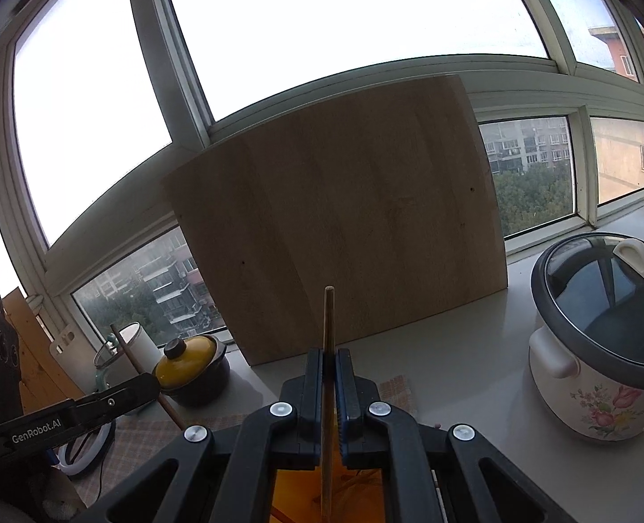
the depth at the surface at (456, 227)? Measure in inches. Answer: 16.9 in.
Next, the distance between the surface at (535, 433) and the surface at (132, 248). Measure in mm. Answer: 823 mm.
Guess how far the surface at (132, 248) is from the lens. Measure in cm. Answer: 54.1 cm.
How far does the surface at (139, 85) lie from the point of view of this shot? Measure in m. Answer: 0.402 m.
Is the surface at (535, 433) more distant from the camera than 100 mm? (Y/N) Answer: Y.
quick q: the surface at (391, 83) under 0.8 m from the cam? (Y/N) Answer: Y.
